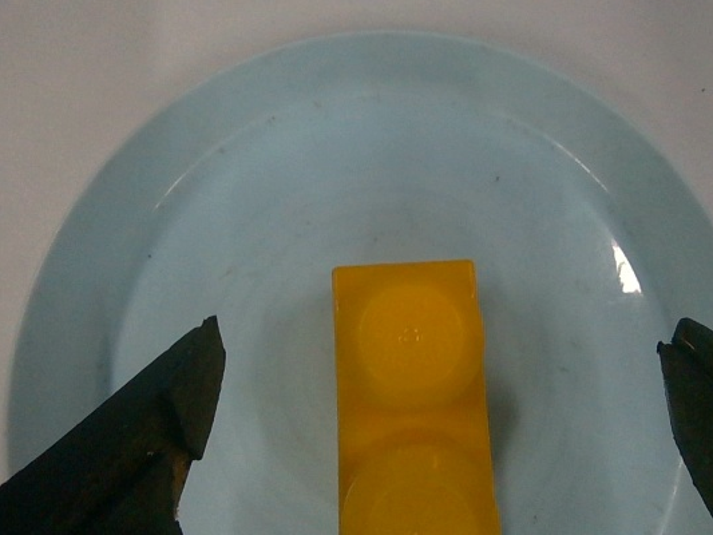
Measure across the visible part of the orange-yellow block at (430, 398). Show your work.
Real size: about 2.6 cm
Edge pixels: (337, 402), (484, 397)
Size in the image = sqrt((484 - 337)^2 + (402 - 397)^2) = 147 px
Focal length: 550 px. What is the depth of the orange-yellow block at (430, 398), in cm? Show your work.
Depth = focal length * real size / size in the image = 550 * 2.6 / 147 = 9.7 cm
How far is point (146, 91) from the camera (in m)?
0.167
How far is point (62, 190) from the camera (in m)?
0.158
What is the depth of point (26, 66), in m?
0.169
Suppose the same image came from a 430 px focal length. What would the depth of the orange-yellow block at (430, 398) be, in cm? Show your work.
Depth = focal length * real size / size in the image = 430 * 2.6 / 147 = 7.6 cm
